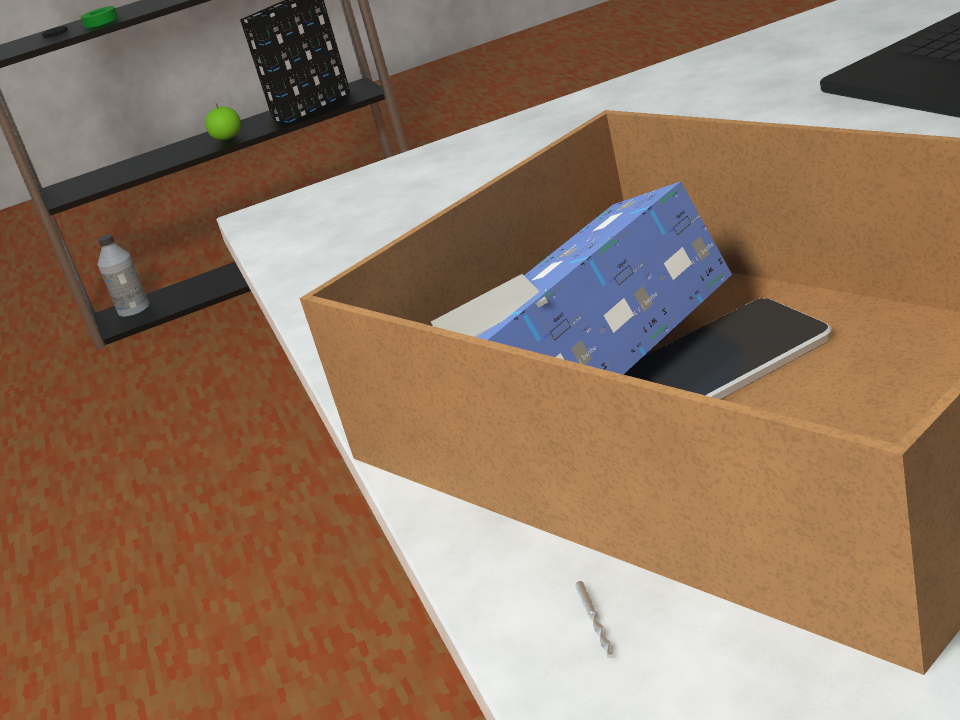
What is the true 3D distance from the point at 893,78 to the tile at 489,308?
Options: 57.4cm | 31.1cm
Answer:
57.4cm
Measure how far the phone at 734,349 and the point at 357,508 are from each other.
Options: 217.1cm | 120.4cm
Answer:
120.4cm
Would you say the point at 37,477 sits under 100cm away from the camera?
Options: Yes | No
Answer:
No
Is the tile at 489,308 less than 100cm out from the lens?
Options: No | Yes
Answer:
Yes
What's the depth of the point at 665,160 in this frame?
Options: 49.2cm | 13.2cm | 25.5cm | 94.9cm
Answer:
94.9cm
Measure how far the point at 665,160 and the point at 37,477 are from each other.
Options: 360.7cm | 166.0cm
Answer:
166.0cm
I'd like the distance from the camera to the phone at 734,349.
Options: 84.9cm | 344.2cm | 693.1cm | 170.9cm
Answer:
84.9cm
